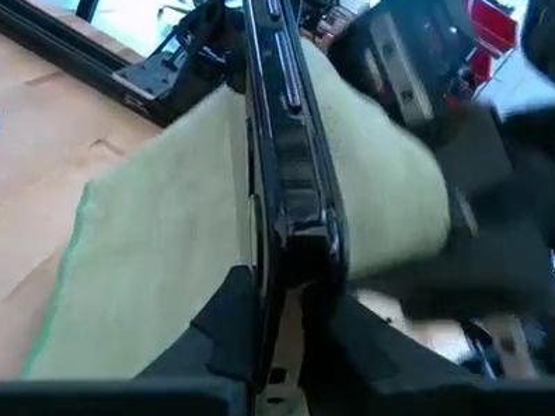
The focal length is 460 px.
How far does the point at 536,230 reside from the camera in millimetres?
174

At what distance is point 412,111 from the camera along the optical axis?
0.658 ft

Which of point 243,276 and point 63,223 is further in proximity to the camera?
point 63,223

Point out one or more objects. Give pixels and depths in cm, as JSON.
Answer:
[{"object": "black phone", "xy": [279, 140], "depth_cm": 8.1}]

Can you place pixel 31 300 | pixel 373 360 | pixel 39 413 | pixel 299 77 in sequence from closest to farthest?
pixel 39 413, pixel 373 360, pixel 299 77, pixel 31 300

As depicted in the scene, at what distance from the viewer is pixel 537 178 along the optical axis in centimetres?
17.6

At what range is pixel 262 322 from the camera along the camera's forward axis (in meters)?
0.08

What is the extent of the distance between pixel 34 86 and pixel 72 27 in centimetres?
13.7

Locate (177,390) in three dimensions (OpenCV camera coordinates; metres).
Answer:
(-0.008, 0.014, 0.034)

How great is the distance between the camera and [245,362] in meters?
0.07

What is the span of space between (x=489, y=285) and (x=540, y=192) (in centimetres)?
4.0

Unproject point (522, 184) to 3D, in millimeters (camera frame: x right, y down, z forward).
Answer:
(90, -9, 176)

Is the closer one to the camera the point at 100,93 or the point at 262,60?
the point at 262,60

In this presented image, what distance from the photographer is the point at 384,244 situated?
155 millimetres

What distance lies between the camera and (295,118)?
0.278 feet

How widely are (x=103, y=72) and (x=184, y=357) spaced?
17.95 inches

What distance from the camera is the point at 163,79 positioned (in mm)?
449

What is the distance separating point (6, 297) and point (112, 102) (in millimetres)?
285
